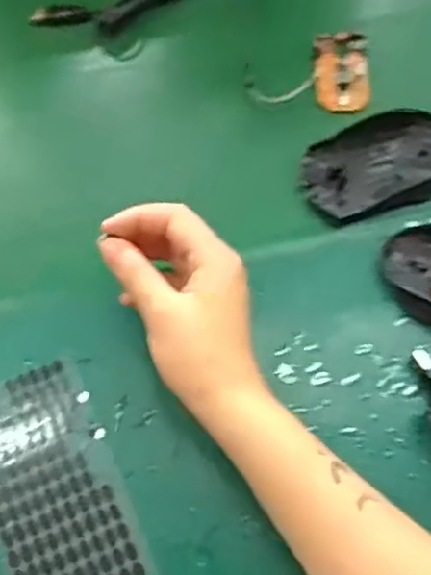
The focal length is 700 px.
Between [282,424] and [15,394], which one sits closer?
[282,424]

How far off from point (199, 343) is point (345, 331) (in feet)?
0.39

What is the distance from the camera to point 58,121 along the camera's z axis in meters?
0.56

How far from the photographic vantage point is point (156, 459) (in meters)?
0.41

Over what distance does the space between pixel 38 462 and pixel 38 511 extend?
0.03m

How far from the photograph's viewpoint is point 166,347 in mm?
376

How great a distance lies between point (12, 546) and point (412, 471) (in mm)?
239

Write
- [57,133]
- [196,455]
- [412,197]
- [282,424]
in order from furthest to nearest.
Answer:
[57,133] → [412,197] → [196,455] → [282,424]

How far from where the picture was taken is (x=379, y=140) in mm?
508

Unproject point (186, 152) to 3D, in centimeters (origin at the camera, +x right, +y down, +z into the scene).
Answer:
(-2.6, -11.2, 60.1)

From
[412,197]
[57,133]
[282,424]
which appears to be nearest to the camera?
[282,424]

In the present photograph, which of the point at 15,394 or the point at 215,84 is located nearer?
the point at 15,394

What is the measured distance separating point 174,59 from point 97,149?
9.5 centimetres

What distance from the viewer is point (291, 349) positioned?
44.4 centimetres

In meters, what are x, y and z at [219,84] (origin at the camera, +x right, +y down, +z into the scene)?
(0.003, -0.165, 0.594)

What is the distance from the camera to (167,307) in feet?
1.23

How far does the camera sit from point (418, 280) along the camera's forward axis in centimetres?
45.1

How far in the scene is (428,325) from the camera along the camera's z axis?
1.449ft

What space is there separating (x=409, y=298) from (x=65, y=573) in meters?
0.27

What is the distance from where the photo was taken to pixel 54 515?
39.8cm

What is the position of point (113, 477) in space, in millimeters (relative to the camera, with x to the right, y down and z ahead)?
(-62, 115, 406)

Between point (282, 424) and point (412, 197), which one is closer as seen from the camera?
point (282, 424)

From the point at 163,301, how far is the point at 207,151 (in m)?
0.26
